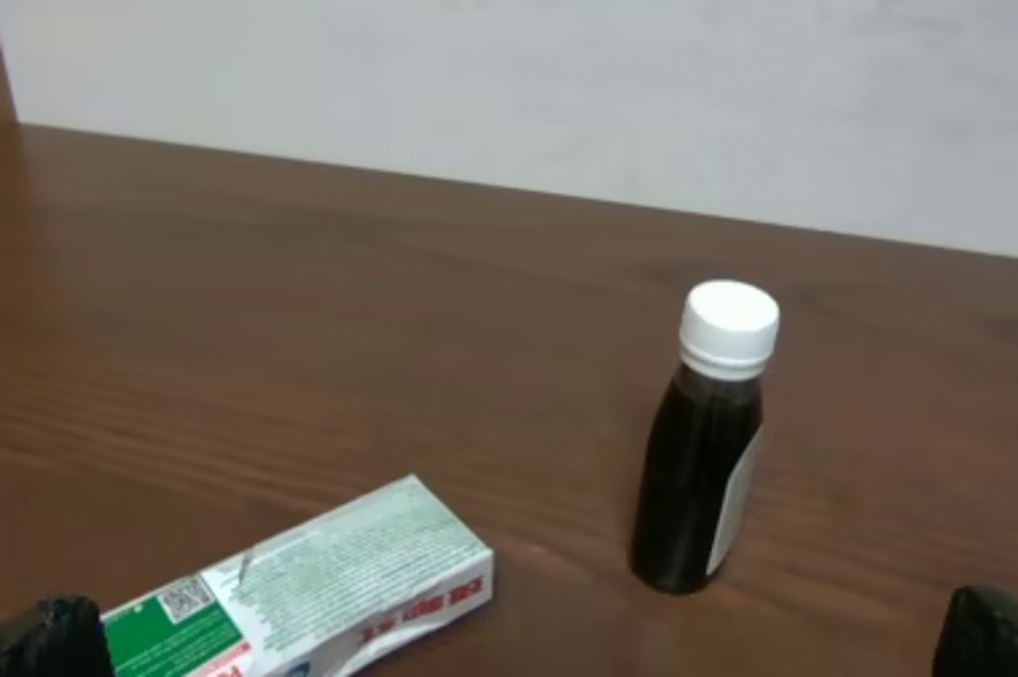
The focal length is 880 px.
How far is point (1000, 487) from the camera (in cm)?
37.9
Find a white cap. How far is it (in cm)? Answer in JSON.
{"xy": [729, 329], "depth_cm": 26.6}
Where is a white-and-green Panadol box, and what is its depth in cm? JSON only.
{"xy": [296, 621], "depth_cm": 26.2}
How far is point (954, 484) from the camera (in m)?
0.379
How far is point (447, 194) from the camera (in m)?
0.620
